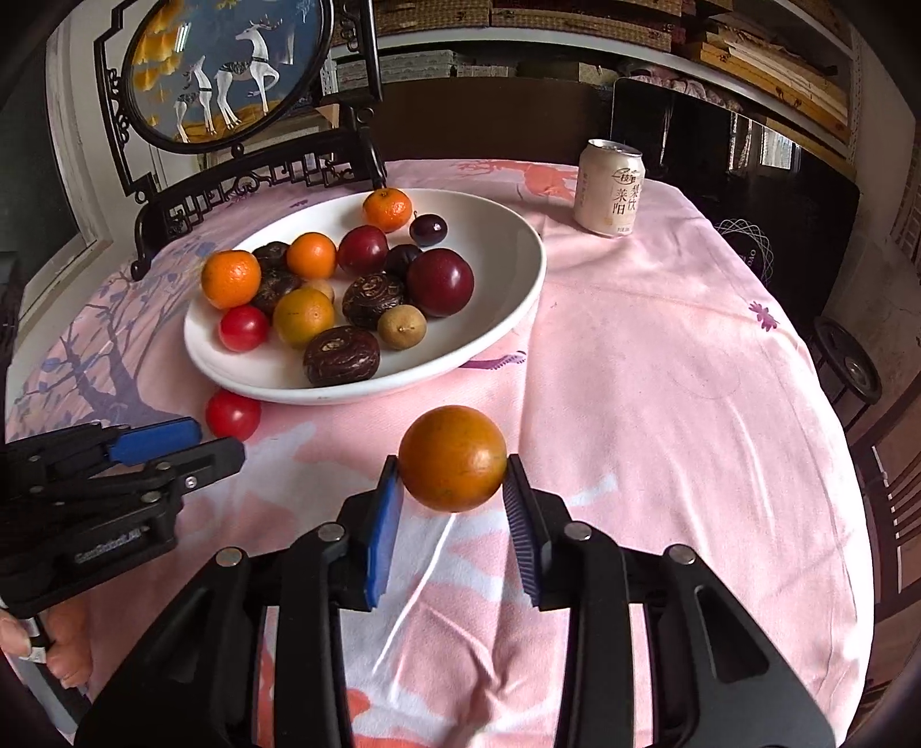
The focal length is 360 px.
Tell me if the drink can at pixel (x=608, y=188) is up or down from the orange fruit at pixel (x=452, y=458) in this photo.
up
To place the orange fruit at pixel (x=452, y=458) at the drink can at pixel (x=608, y=188), which direction across the image would it travel, left or right?
right
If the gripper picked up the drink can at pixel (x=608, y=188), would it bring it closer to the camera or farther from the camera to place it at the orange fruit at pixel (x=452, y=458)?
closer
Is the orange fruit at pixel (x=452, y=458) too wide for fingers limited to a 0.7 in opening? Yes or no?
Yes
